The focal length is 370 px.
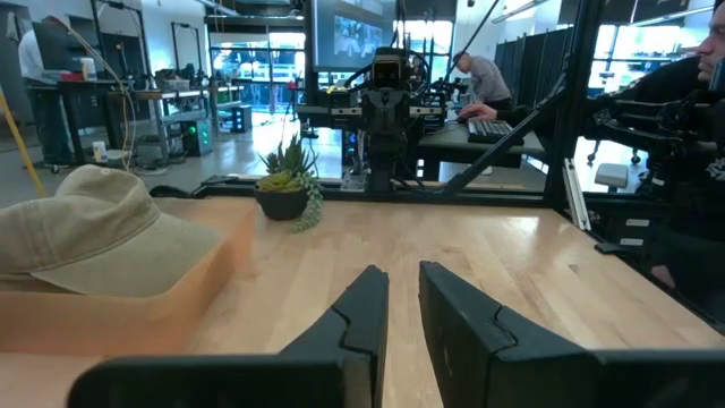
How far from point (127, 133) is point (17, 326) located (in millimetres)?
4623

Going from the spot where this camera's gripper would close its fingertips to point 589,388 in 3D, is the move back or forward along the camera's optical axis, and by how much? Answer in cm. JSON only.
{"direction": "back", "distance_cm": 7.4}

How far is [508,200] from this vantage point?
75.4cm

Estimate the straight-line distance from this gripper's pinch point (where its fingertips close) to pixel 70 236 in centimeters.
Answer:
35.0

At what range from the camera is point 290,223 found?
2.070 feet

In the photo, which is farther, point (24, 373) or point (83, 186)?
point (83, 186)

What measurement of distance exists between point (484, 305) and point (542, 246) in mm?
564

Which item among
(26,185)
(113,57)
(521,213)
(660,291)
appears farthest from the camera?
(113,57)

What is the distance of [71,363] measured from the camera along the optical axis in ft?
1.042

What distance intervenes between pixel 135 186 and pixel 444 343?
0.409 m

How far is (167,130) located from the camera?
4655mm

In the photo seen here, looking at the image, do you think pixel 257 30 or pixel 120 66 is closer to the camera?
pixel 120 66

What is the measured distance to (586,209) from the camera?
66.9 centimetres

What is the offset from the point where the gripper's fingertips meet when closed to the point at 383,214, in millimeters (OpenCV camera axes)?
(23, -6, 577)

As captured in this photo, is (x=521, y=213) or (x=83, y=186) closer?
(x=83, y=186)

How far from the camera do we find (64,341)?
1.045 feet

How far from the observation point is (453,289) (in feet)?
0.272

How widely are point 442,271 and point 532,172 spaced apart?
1026 mm

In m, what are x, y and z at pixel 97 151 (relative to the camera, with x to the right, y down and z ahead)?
(-2.898, -0.611, 3.933)

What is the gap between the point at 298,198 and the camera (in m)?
0.634

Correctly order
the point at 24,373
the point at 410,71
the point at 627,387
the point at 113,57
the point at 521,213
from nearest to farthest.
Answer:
the point at 627,387 < the point at 24,373 < the point at 410,71 < the point at 521,213 < the point at 113,57

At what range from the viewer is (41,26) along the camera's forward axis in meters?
3.496

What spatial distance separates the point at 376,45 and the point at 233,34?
428.5 centimetres

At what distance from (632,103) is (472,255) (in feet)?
1.954

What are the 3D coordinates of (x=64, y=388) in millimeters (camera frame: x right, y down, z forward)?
(-243, 146, 293)

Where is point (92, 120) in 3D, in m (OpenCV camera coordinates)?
(-3.149, -1.003, 4.183)

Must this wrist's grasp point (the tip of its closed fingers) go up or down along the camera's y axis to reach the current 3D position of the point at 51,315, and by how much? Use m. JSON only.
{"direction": "down", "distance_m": 0.072}
